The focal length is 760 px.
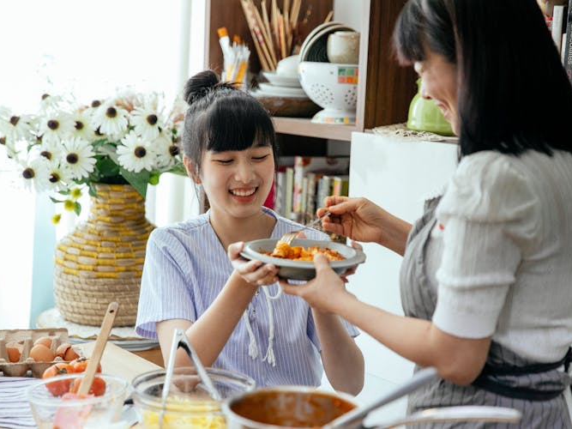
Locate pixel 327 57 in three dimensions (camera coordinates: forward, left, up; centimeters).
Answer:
(232, -13, 48)

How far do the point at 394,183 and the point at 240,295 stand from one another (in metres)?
0.77

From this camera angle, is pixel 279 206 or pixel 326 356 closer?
pixel 326 356

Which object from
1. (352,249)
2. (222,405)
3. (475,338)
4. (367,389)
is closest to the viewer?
(222,405)

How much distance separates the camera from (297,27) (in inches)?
104

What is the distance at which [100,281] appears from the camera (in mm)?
2191

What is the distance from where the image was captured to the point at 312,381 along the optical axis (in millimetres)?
1607

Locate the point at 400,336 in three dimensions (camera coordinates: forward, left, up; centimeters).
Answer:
(104, -16, -17)

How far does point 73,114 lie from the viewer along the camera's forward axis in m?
2.12

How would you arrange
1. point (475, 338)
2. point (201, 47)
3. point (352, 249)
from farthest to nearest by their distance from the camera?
point (201, 47) → point (352, 249) → point (475, 338)

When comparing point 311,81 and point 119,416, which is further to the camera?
point 311,81

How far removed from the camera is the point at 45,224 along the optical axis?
113 inches

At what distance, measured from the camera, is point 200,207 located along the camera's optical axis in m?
2.46

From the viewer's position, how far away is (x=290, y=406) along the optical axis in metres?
0.84

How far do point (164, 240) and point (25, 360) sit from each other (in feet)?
1.18

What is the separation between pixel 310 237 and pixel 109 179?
81 centimetres

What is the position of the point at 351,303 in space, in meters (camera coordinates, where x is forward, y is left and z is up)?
(1.09, -0.09, -0.13)

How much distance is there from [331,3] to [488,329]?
200 centimetres

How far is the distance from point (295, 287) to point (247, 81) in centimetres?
161

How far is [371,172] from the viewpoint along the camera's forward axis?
2.08 metres

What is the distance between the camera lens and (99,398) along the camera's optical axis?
3.42ft

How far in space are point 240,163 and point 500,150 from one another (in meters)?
0.69
